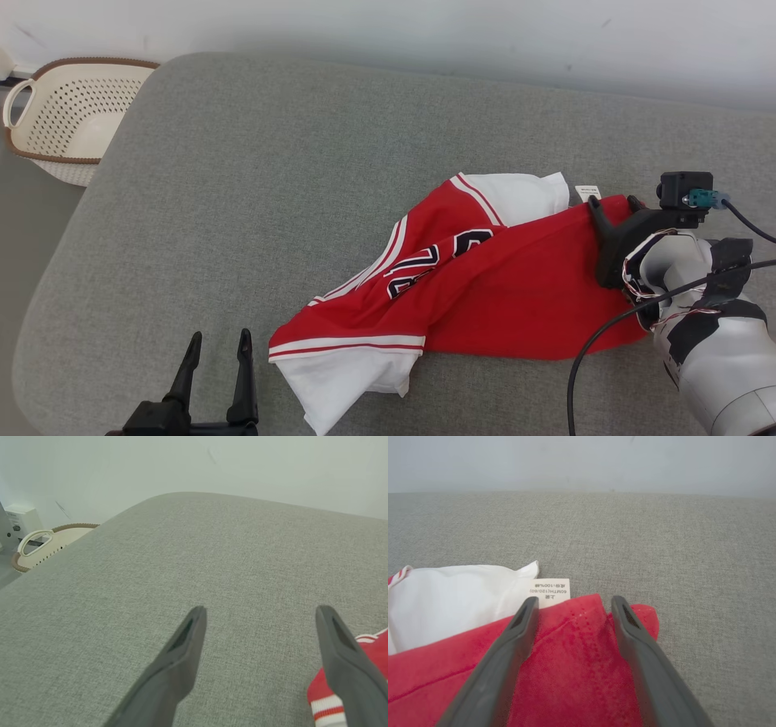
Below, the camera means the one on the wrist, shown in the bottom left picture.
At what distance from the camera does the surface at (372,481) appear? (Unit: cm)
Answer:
I'd estimate 47.9 cm.
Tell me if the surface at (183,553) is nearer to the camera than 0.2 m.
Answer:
No.
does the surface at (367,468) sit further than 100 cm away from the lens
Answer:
No.
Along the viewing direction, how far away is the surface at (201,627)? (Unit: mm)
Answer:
Approximately 99 mm.
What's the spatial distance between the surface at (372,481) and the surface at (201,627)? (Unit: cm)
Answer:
Best guess: 55.2 cm.
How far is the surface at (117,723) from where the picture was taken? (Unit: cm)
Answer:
It's roughly 6.6 cm from the lens.
